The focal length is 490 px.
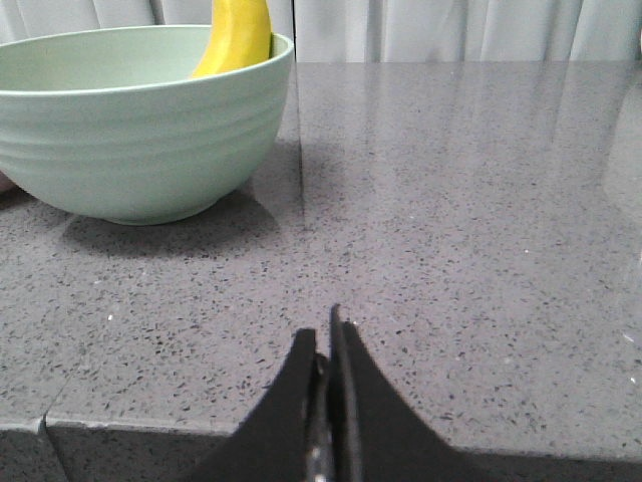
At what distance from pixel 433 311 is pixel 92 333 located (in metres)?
0.156

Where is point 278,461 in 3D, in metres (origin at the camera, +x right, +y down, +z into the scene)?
(-0.005, 0.030, 0.065)

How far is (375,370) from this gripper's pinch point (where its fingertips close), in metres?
0.027

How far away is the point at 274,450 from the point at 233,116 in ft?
0.692

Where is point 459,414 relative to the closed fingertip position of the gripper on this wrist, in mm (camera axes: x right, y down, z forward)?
(49, 36, 66)

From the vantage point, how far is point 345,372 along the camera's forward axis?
9.0 cm

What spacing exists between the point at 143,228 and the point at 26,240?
2.66 inches

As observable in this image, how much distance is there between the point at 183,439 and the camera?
0.592 feet

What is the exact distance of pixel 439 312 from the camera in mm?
232

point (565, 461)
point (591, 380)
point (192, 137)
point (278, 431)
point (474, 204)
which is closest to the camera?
point (278, 431)

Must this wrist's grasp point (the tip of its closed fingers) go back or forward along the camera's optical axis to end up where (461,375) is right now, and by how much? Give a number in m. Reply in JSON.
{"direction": "forward", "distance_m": 0.082}

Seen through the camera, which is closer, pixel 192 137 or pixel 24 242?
pixel 192 137

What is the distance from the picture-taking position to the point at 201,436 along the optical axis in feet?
0.588

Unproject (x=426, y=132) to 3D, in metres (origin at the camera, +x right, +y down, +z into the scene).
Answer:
(0.100, -0.089, 0.452)

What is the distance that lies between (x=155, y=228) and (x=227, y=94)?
105 millimetres

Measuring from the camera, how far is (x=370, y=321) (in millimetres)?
227

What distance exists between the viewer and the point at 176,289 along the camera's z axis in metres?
0.251

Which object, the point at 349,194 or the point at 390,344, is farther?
the point at 349,194

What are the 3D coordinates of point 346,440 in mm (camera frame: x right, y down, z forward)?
(4, 31, 72)

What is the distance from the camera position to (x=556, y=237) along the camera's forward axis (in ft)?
0.945

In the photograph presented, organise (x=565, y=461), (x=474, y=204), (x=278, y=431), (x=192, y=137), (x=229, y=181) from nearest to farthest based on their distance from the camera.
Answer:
(x=278, y=431), (x=565, y=461), (x=192, y=137), (x=229, y=181), (x=474, y=204)

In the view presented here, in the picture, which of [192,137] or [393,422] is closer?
[393,422]

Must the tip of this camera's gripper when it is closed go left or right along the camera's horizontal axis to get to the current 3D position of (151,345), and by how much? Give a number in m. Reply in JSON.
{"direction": "left", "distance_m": 0.075}

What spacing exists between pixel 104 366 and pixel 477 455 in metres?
0.149

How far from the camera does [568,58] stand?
0.698 meters

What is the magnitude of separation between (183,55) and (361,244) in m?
0.221

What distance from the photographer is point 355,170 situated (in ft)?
1.246
